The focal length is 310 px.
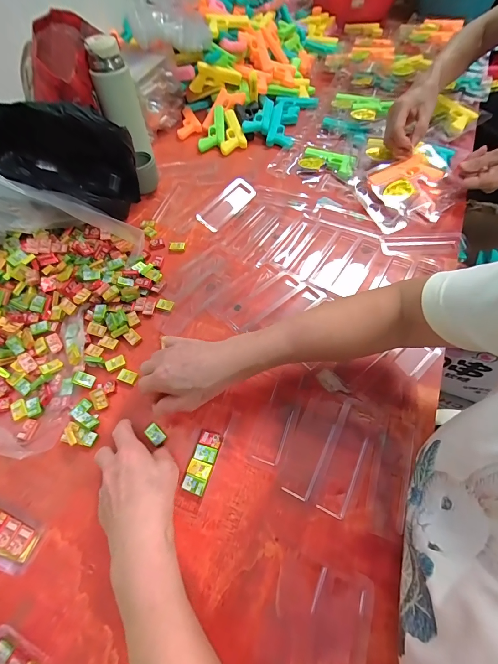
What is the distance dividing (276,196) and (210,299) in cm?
26.3

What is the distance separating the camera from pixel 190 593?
1.008ft

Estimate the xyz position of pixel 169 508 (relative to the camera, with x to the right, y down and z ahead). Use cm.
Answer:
(-6.8, 15.1, 26.8)

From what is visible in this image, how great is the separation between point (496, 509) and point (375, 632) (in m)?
0.165

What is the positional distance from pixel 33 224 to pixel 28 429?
29.1cm

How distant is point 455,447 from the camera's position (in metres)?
0.265

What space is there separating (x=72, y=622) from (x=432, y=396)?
0.456 meters

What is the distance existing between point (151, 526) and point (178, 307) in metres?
0.308

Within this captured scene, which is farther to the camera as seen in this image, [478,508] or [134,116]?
[134,116]

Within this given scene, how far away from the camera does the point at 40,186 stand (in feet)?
1.501

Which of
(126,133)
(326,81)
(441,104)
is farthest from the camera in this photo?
(326,81)

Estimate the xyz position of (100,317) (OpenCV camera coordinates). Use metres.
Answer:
(-0.225, -0.022, 0.475)

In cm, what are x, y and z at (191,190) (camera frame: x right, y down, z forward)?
(-11.9, -29.0, 64.5)

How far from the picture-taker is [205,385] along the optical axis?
0.339 meters

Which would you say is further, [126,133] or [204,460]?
[126,133]

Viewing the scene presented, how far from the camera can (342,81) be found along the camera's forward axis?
81.2 centimetres

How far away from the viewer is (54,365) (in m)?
0.436

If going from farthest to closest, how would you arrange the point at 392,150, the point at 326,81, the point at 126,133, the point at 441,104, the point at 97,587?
the point at 326,81, the point at 441,104, the point at 392,150, the point at 126,133, the point at 97,587

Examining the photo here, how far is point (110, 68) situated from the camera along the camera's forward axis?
1.774ft

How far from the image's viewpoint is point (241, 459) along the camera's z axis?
369 mm

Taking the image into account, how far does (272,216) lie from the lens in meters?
0.587

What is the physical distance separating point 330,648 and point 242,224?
57.6cm

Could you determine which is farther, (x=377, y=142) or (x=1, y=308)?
(x=377, y=142)
